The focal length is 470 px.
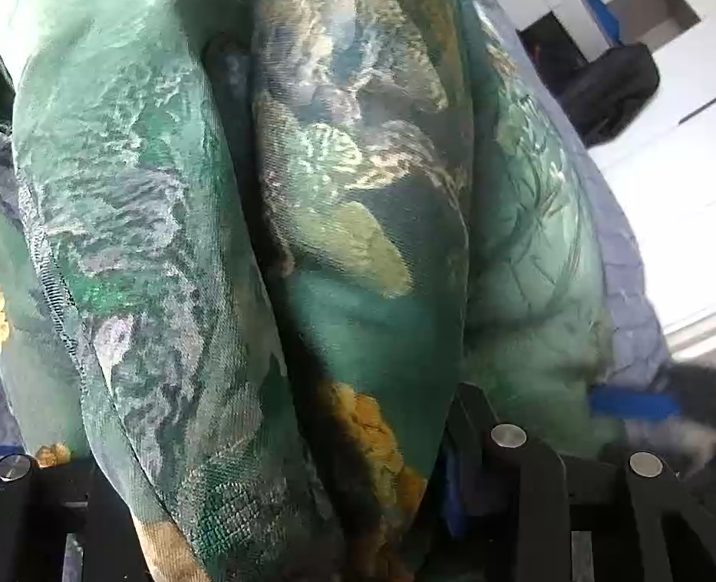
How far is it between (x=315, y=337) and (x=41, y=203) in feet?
0.176

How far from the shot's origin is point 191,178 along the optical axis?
0.242 feet

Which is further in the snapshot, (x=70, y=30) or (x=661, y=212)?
(x=661, y=212)

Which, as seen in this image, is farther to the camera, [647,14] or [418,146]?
[647,14]

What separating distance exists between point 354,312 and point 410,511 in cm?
4.0

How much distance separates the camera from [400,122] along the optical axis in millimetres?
85

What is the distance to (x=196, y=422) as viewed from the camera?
0.068m

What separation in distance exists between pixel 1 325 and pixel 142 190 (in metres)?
0.065

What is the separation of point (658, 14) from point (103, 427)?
3.282m

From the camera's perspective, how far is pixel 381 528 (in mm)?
82

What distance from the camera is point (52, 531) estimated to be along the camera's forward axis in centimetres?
6.7

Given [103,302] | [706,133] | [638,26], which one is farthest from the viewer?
[638,26]

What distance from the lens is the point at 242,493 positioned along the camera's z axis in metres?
0.069

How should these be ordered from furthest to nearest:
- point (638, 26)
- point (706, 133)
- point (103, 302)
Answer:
point (638, 26) → point (706, 133) → point (103, 302)

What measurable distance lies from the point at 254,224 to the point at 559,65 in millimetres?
2323

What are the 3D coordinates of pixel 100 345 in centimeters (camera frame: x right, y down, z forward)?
(-4.0, 1.0, 6.6)

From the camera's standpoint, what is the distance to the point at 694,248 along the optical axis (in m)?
1.848

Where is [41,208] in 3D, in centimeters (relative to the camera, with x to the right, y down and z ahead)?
(-5.3, -1.2, 6.6)

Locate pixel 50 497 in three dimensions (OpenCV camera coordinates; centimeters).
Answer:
(-5.5, 4.1, 6.9)

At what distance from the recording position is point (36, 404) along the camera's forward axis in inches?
3.64

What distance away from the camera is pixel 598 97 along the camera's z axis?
1.797 m

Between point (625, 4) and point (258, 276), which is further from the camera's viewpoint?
point (625, 4)

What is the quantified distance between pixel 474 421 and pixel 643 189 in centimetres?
243.8
